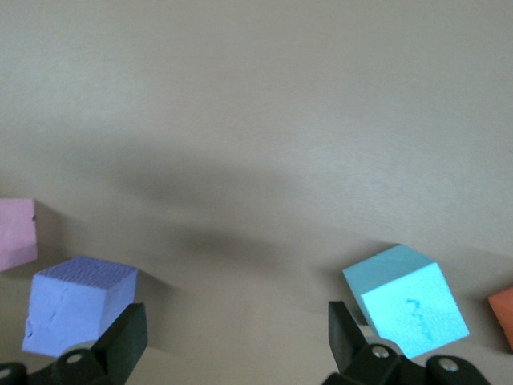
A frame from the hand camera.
From the end effector fingertips to the purple block located at (18, 242) it is 23.5 centimetres.
The gap between the jaw tips and the cube located at (399, 288) is about 12.6 centimetres.
